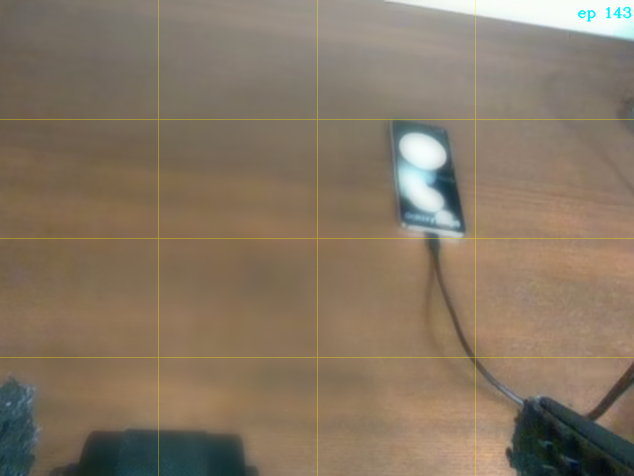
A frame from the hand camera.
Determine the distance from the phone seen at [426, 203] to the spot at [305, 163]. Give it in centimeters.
13.6
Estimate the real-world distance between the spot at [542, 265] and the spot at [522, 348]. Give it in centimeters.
11.0
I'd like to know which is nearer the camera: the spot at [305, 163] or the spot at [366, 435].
spot at [366, 435]
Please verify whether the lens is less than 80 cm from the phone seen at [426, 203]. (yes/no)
Yes.
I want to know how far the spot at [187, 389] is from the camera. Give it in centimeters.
38.3
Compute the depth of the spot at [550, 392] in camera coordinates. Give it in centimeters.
45.8
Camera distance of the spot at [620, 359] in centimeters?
49.7
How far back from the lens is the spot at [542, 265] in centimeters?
54.8
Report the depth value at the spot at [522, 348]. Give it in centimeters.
47.9
